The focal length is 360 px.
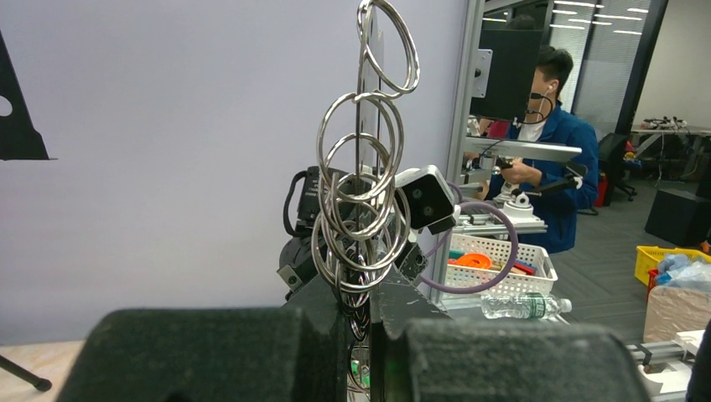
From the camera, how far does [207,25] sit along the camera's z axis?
67.2cm

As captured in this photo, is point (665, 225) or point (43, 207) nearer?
point (43, 207)

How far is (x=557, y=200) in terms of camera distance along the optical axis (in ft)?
4.576

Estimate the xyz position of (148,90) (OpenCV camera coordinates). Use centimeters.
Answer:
(-40.8, -21.2, 69.0)

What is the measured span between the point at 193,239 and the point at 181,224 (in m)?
0.042

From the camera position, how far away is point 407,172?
1.041 ft

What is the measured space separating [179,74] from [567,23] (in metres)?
4.930

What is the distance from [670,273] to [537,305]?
1798 mm

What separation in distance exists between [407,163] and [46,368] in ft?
2.710

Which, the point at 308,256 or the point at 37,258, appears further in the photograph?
the point at 37,258

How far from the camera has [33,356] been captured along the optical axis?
27.99 inches

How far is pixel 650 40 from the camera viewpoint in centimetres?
369.9

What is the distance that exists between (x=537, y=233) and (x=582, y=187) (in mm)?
242

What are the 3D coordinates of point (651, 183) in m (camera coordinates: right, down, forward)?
(3.774, -0.226, 4.663)

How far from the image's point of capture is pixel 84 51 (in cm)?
64.8

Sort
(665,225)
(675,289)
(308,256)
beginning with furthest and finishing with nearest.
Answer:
1. (665,225)
2. (675,289)
3. (308,256)

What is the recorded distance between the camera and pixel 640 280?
2516 millimetres

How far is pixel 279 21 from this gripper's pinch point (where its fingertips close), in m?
0.674

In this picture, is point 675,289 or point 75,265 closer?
point 75,265

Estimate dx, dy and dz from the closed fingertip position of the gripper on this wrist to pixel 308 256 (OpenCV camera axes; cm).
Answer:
(-4.0, 2.4, 13.2)

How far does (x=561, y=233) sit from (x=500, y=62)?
35.59 inches

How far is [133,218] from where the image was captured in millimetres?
762

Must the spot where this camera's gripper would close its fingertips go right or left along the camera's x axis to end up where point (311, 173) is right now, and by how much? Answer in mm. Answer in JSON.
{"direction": "left", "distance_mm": 49}

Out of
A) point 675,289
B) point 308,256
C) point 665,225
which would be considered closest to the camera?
point 308,256

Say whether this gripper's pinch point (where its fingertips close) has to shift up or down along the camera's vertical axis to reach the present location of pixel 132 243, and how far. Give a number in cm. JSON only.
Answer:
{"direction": "down", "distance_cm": 7.2}

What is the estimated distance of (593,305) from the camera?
7.577 feet

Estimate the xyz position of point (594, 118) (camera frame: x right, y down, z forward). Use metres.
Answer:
(2.717, -0.962, 4.173)
